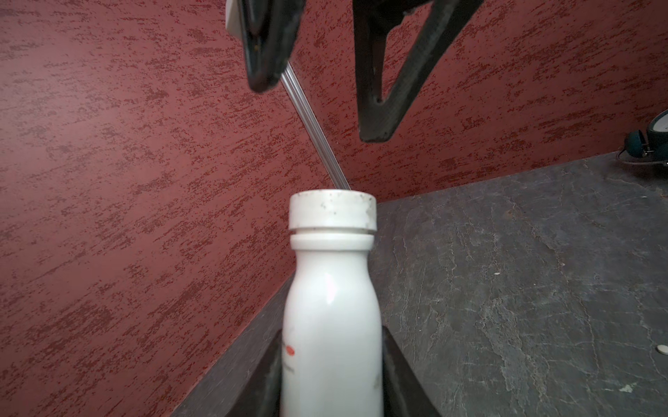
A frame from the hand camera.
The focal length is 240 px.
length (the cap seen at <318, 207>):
3 centimeters.
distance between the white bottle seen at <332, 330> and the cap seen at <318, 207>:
3 centimeters.
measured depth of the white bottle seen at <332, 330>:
7 centimeters.
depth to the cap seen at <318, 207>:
7 centimeters.
